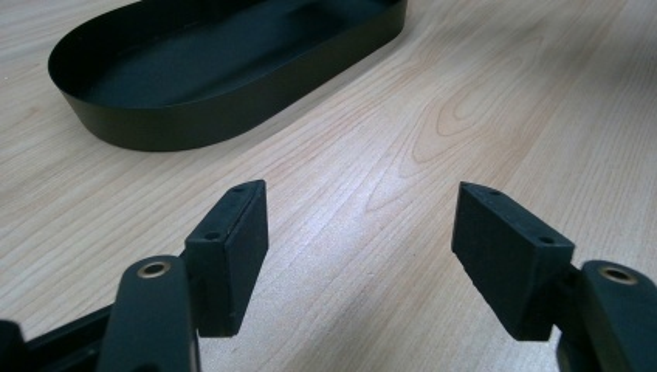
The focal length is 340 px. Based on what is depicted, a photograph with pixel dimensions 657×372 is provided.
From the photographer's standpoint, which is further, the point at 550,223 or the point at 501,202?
the point at 550,223

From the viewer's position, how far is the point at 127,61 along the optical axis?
10.17 inches

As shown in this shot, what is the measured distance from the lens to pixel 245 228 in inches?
3.12

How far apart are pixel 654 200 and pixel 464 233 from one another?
5.91 inches

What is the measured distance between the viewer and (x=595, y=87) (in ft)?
0.78

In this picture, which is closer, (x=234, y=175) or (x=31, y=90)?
(x=234, y=175)

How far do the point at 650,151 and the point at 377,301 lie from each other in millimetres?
190

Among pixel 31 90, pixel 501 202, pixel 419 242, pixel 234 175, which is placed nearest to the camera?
pixel 501 202

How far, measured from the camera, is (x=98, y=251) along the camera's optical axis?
15.4 cm

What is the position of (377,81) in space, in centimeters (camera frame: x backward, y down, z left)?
(-24.5, -7.7, -3.5)

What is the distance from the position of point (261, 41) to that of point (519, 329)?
0.908 ft

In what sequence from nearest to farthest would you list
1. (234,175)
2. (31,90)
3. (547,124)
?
(234,175) < (547,124) < (31,90)

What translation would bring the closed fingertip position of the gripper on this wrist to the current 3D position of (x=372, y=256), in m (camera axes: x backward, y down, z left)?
(-0.039, 0.024, -0.010)

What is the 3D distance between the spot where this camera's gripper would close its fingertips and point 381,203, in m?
0.06

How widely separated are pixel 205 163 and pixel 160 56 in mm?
130

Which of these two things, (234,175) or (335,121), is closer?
(234,175)

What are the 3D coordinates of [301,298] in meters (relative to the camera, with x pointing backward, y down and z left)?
(-0.140, 0.047, 0.011)

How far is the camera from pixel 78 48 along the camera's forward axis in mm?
226

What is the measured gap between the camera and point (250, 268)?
0.08 meters

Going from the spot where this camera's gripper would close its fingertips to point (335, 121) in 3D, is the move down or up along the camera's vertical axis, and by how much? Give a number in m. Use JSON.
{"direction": "up", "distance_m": 0.049}

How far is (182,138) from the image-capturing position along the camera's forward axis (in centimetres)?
19.1

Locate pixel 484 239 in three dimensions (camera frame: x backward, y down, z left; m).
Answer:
(-0.085, 0.013, -0.039)

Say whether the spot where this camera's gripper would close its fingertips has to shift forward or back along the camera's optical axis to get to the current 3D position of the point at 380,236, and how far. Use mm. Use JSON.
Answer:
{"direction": "forward", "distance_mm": 46}

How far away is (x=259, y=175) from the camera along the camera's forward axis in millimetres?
185

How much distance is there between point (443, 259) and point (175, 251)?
12.2 cm

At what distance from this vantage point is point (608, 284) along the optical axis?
0.06 meters
